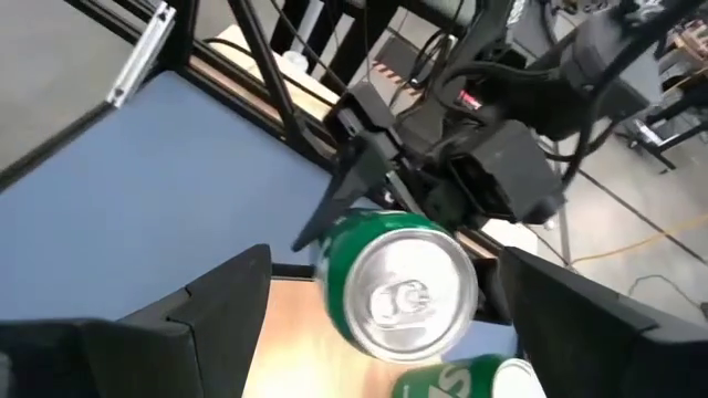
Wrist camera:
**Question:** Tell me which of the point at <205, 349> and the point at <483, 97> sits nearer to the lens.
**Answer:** point at <205, 349>

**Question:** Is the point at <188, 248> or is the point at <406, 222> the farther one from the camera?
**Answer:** point at <188, 248>

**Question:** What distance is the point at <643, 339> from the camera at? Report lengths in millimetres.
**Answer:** 60

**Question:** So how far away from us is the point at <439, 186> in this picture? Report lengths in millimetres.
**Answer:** 256

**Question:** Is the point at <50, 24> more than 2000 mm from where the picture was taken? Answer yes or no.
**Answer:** no

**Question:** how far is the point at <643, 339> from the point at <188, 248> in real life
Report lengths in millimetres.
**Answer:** 460

